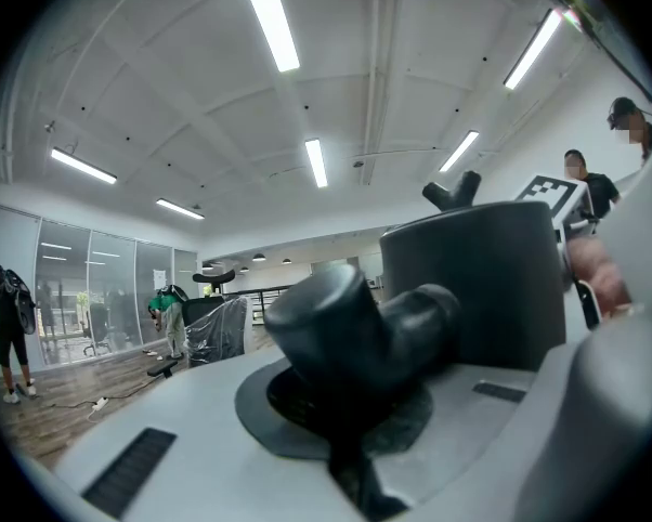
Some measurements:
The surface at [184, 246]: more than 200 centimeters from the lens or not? Yep.
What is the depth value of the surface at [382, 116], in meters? About 2.038 meters.
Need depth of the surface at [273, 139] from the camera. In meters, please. About 2.562 meters.
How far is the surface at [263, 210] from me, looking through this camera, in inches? About 169.3 inches.
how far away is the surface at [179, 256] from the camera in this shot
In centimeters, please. About 380.1 centimeters.
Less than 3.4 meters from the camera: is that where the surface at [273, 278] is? Nope.
